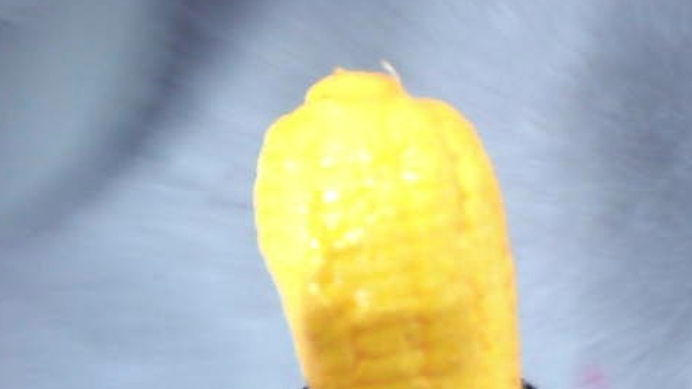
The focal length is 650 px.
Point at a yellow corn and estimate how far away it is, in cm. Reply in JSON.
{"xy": [382, 217], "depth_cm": 9.9}
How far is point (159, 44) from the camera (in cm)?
25.8
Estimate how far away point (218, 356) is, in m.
0.276
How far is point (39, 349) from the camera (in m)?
0.284
